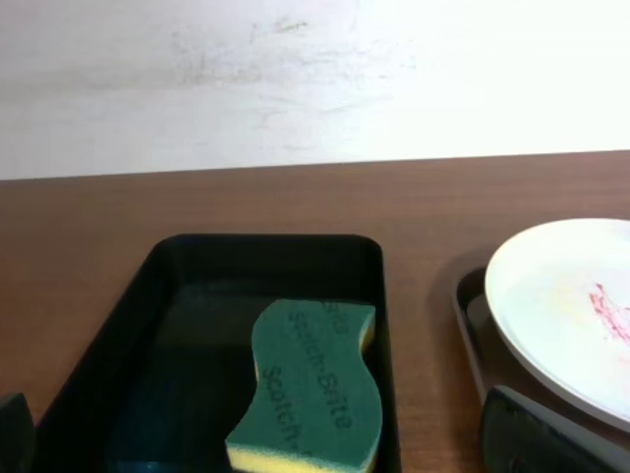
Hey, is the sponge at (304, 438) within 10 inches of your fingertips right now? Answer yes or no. yes
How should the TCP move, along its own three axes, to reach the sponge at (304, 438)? 0.9 inches right, then 4.2 inches down, then 3.5 inches forward
